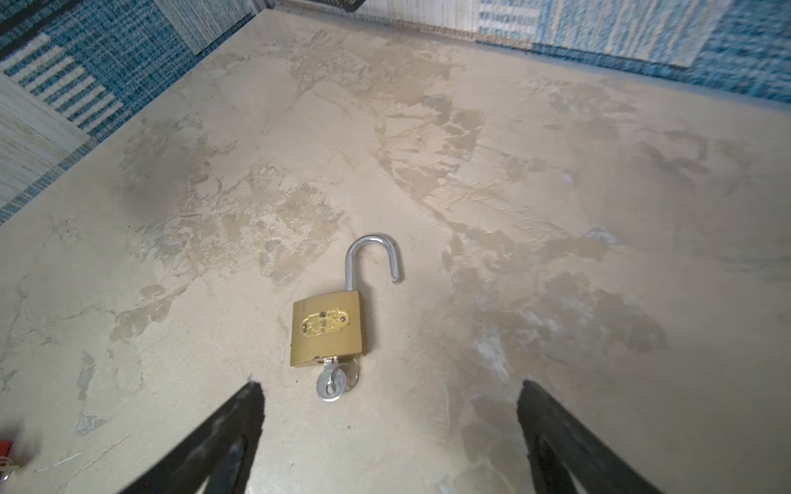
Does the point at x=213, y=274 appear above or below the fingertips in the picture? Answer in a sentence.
The point at x=213, y=274 appears above the fingertips in the picture.
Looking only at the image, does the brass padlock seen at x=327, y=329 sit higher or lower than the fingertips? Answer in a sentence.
In the image, the brass padlock seen at x=327, y=329 appears higher than the fingertips.
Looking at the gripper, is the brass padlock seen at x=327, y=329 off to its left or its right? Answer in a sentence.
In the photo, the brass padlock seen at x=327, y=329 is found to the left of the gripper.
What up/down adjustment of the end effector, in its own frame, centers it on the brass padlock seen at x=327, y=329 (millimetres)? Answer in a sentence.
The gripper's vertical error to the brass padlock seen at x=327, y=329, expressed in its own frame, is 39 mm down.
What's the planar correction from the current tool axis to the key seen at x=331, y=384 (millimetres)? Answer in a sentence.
The sideways and vertical offset from the gripper's axis to the key seen at x=331, y=384 is 35 mm to the left and 61 mm down.
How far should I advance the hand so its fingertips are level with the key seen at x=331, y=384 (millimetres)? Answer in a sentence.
In the pointing direction, the distance still to close between the jaws and the key seen at x=331, y=384 is 54 mm.
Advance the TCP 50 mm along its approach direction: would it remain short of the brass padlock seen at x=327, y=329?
yes
